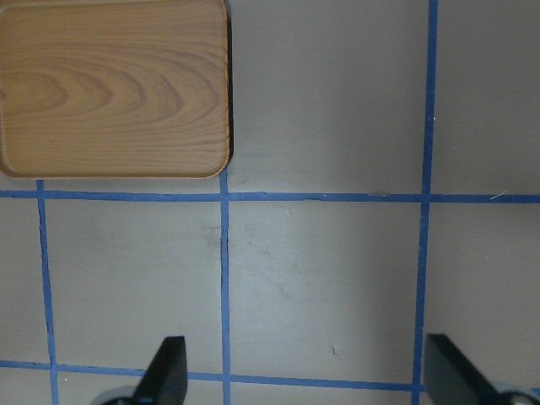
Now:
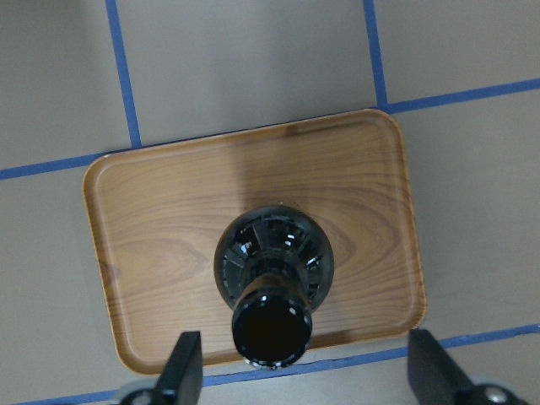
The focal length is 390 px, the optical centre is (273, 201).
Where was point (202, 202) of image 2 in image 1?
[71, 48]
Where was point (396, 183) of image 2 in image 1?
[220, 54]
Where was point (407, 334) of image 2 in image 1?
[216, 183]
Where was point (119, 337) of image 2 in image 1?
out of view
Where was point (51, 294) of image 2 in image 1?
out of view
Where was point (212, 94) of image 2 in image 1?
out of view
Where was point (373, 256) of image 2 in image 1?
[196, 113]
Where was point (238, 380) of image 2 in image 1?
[82, 198]
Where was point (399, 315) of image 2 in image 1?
[210, 164]
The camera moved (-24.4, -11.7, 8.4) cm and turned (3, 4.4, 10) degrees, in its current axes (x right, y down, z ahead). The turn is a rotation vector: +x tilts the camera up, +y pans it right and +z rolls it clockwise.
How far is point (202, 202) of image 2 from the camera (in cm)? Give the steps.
Same point in image 1: (71, 48)
Lens distortion: small
Without the rotation = (71, 48) rotated by (-3, -4.4, -10) degrees = (12, 105)
Shift in x = 12 − 202 = -190 px
Pixels from centre = 12 − 273 = -261 px
Depth = (focal length × move right − pixels from centre × move ahead) ÷ shift = (390 × (-24.4) − (-261) × 8.4) ÷ (-190) = (-9516 − (-2192.4)) ÷ (-190) = -7323.6 ÷ (-190) = 38.5 cm
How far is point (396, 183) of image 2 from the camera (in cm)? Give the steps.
Same point in image 1: (220, 54)
Lens distortion: small
Without the rotation = (220, 54) rotated by (-3, -4.4, -10) degrees = (167, 89)
Shift in x = 167 − 396 = -229 px
Pixels from centre = 167 − 273 = -106 px
Depth = (focal length × move right − pixels from centre × move ahead) ÷ shift = (390 × (-24.4) − (-106) × 8.4) ÷ (-229) = (-9516 − (-890.4)) ÷ (-229) = -8625.6 ÷ (-229) = 37.7 cm
